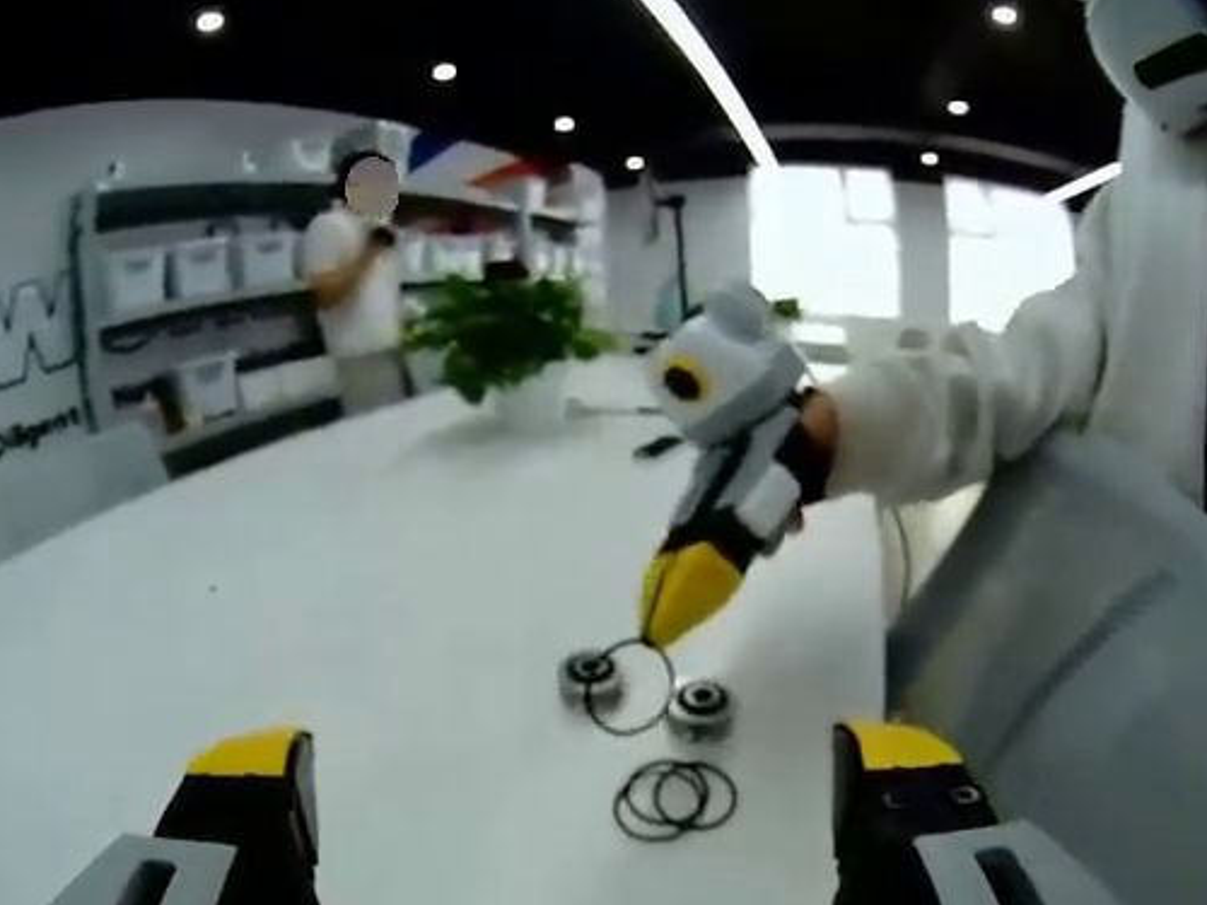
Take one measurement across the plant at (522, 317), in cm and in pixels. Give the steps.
Real span: about 28.5 cm
Edge pixels: (432, 352), (581, 295)
Span in pixels = sqrt((581 - 432)^2 + (352 - 295)^2) = 160 px
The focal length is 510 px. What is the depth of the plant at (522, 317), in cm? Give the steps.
Distance from the camera = focal length * real span / span in pixels = 510 * 28.5 / 160 = 90.8 cm
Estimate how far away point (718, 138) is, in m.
3.93
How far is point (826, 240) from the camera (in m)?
4.25
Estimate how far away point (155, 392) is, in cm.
184.7
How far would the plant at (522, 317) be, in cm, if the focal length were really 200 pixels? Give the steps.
Distance from the camera = focal length * real span / span in pixels = 200 * 28.5 / 160 = 35.6 cm
